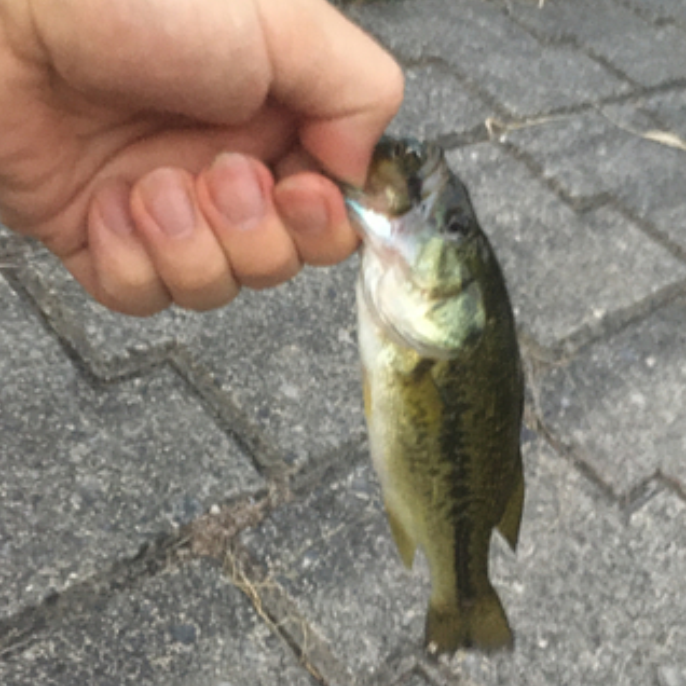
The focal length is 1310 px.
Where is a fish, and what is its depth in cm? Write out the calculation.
Location: (441, 385)
Endpoints: (406, 139), (479, 648)
Size in pixels = √((479 - 406)² + (648 - 139)²) = 514 px
Actual size ≈ 14.5 cm
Depth = focal length · actual size / size in pixels = 1310 · 14.5 / 514 = 37.0 cm
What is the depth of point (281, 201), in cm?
37.0
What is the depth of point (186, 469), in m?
0.464
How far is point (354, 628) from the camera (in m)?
0.444
